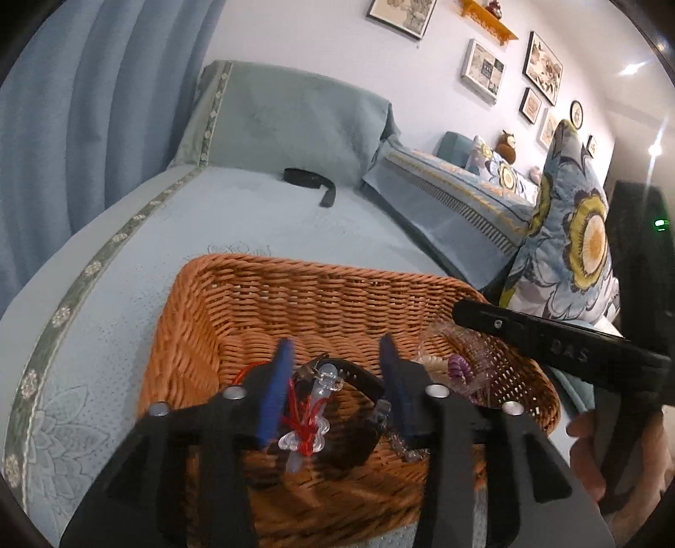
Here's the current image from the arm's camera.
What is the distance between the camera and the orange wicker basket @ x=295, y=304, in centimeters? 21.5
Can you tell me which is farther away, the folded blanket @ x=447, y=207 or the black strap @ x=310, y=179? black strap
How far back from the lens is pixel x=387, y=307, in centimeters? 24.2
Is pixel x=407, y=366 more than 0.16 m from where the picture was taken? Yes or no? No.
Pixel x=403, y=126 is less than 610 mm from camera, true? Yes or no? No.
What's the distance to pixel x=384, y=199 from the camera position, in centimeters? 84.5
